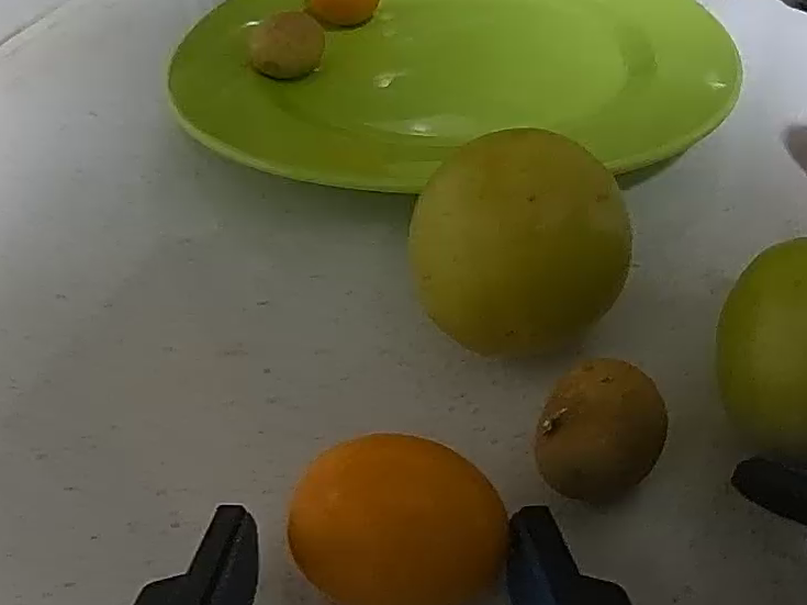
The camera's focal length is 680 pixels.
**Question:** If you swept your eyes up from the bottom edge of the picture, which of the yellow fruit at x=519, y=242 or the orange at x=398, y=524 would you come to first?
**Answer:** The orange.

**Question:** With a gradient filter shading the lower part of the frame, which of the yellow fruit at x=519, y=242 or the orange at x=398, y=524 receives heavier shading?
**Answer:** The orange.

